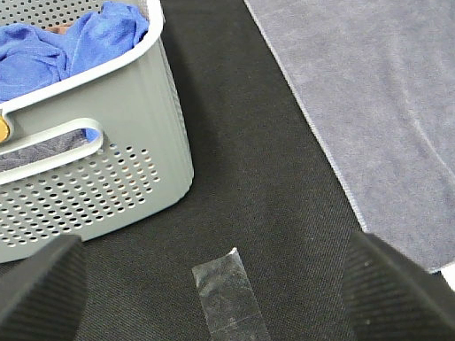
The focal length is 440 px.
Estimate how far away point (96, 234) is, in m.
0.42
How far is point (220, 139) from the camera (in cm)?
49.2
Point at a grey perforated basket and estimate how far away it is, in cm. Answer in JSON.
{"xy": [109, 126], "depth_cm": 32.7}
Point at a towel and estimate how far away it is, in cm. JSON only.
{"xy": [393, 80], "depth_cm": 50.8}
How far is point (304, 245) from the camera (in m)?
0.39
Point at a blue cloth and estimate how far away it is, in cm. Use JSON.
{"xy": [30, 49], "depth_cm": 52.8}
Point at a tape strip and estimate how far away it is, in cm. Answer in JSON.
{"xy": [234, 323], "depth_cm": 35.9}
